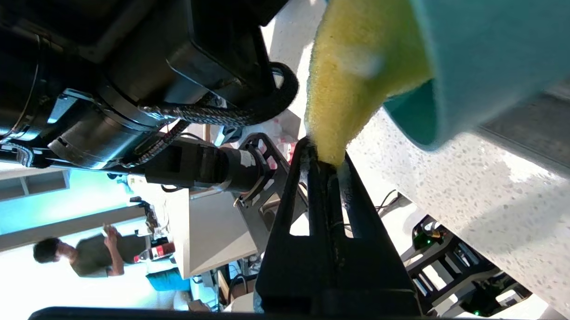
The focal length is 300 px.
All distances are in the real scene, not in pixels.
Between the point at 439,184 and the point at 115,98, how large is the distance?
0.287m

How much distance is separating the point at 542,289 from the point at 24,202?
5705mm

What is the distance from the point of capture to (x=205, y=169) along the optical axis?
1.710ft

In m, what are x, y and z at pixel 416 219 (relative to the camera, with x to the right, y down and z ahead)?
(0.482, 0.219, 1.079)

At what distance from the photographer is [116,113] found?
0.170 m

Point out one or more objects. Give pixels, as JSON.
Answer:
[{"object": "bowl", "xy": [486, 46]}, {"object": "sponge", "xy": [355, 69]}]

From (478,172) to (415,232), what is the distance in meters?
0.917

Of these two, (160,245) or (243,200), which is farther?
(160,245)

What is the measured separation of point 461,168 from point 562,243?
9.0 centimetres

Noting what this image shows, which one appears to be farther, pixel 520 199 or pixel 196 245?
pixel 196 245

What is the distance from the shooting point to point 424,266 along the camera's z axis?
92.9 centimetres

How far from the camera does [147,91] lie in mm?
159

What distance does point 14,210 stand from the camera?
13.970 feet

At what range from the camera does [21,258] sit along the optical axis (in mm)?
3884

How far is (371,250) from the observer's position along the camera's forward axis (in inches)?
3.08

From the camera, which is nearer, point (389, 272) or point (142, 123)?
point (389, 272)

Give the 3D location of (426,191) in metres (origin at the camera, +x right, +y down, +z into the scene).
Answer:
(0.149, 0.033, 0.311)

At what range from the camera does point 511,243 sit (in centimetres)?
24.8
